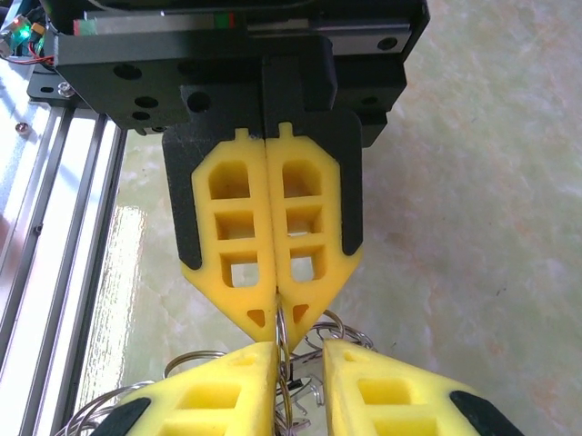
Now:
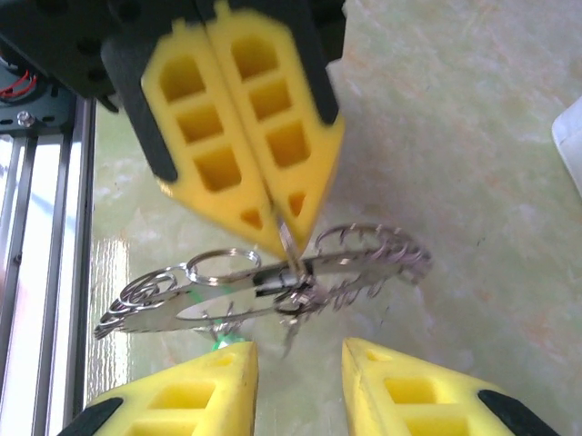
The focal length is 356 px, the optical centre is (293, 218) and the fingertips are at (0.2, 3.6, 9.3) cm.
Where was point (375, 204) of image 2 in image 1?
[399, 234]
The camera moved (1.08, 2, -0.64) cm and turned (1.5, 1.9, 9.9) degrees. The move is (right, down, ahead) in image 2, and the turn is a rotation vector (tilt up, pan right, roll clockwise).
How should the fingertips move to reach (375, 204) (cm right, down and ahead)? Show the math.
Same point in image 1: (399, 234)
Lens distortion: small
With the camera's turn undone = (399, 234) rotated by (-1.5, -1.9, -9.9) degrees = (388, 226)
Parallax in y = 226 - 204 = 22 px
Pixels from centre = 226 - 218 = 8 px
Depth = (focal length * move down - pixels from centre * move ahead) / parallax = (356 * 2 - 8 * (-0.64)) / 22 = (712 - (-5.12)) / 22 = 717.12 / 22 = 32.6 cm
Right of the camera = (x - centre x) * depth / focal length = (375 - 293) * 32.6 / 356 = 7.5 cm
Down from the camera = (y - centre y) * depth / focal length = (204 - 218) * 32.6 / 356 = -1.3 cm
Offset = (right, down, depth) - fingertips = (7.5, -1.3, 32.6) - (0.2, 3.6, 9.3) = (7.3, -4.9, 23.3) cm
Between the fingers? no
